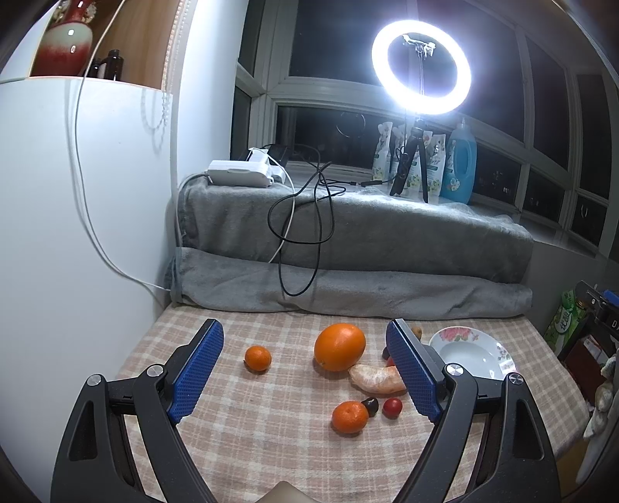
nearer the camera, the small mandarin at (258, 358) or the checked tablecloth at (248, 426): The checked tablecloth
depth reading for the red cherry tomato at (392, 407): 23.2 centimetres
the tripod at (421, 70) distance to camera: 38.4 centimetres
